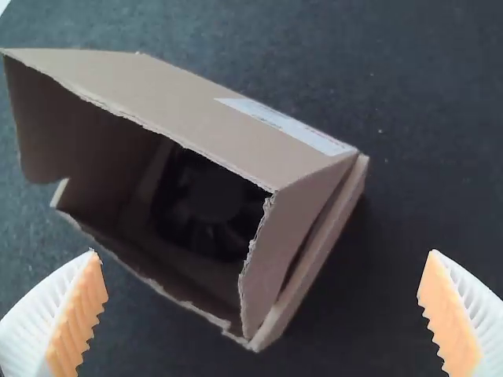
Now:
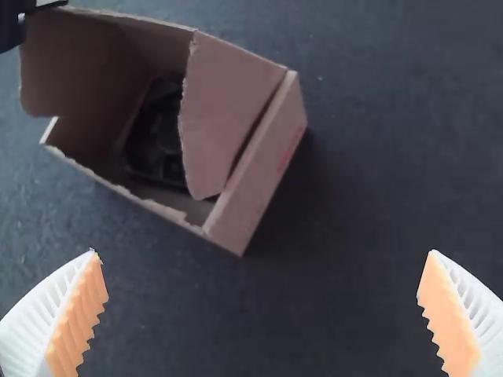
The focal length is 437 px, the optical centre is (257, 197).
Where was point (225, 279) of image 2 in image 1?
[263, 358]
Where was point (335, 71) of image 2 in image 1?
[397, 123]
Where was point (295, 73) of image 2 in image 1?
[367, 158]
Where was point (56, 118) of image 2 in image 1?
[65, 181]
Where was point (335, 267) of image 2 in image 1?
[379, 353]
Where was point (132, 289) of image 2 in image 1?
[160, 357]
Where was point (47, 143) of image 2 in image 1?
[58, 208]
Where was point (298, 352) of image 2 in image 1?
out of view
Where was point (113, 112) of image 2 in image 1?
[135, 156]
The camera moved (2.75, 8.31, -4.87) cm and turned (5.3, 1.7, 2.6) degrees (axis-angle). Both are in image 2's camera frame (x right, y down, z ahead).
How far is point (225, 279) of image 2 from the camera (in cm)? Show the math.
Match in image 1: (263, 358)
Lens distortion: too large to triangulate
Depth ≈ 34.3 cm
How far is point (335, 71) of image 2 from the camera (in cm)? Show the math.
Match in image 1: (397, 123)
Lens distortion: too large to triangulate
Depth ≈ 38.1 cm
